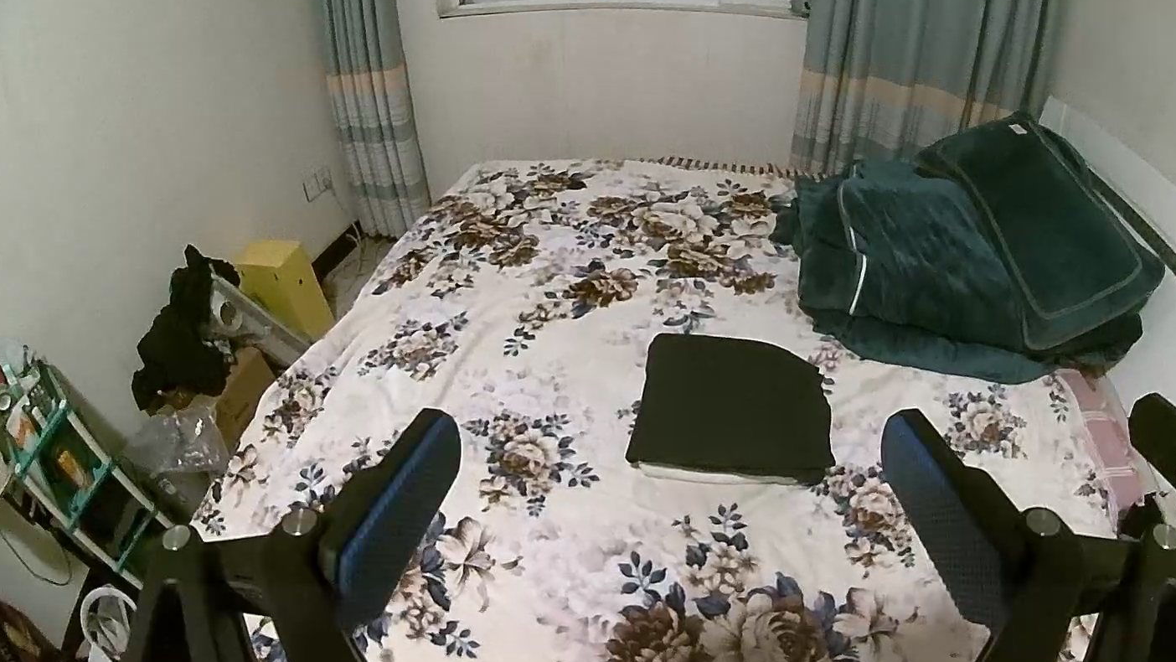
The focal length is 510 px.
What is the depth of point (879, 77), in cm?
138.6
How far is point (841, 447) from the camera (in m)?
0.758
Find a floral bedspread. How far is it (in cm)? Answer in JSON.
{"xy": [581, 532], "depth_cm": 64.3}
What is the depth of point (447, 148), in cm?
184.9
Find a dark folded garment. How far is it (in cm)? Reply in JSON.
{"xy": [732, 411], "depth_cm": 77.7}
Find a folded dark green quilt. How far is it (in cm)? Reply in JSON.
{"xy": [975, 256], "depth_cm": 87.4}
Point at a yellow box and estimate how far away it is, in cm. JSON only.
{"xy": [288, 281], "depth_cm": 135.4}
